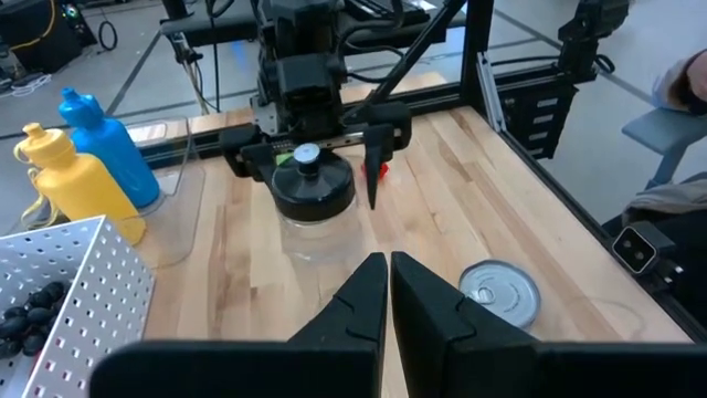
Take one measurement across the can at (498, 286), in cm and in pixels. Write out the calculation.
Physical size: about 8.3 cm
Endpoints: (469, 267), (538, 311)
Apparent size = sqrt((538 - 469)^2 + (311 - 267)^2) = 82 px
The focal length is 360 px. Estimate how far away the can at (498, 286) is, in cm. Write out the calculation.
Distance from the camera = focal length * physical size / apparent size = 360 * 8.3 / 82 = 36.4 cm
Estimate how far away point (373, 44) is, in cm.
93.4
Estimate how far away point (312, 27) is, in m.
0.333
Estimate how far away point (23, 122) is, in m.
2.891
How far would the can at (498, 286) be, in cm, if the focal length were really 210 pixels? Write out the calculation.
Distance from the camera = focal length * physical size / apparent size = 210 * 8.3 / 82 = 21.3 cm
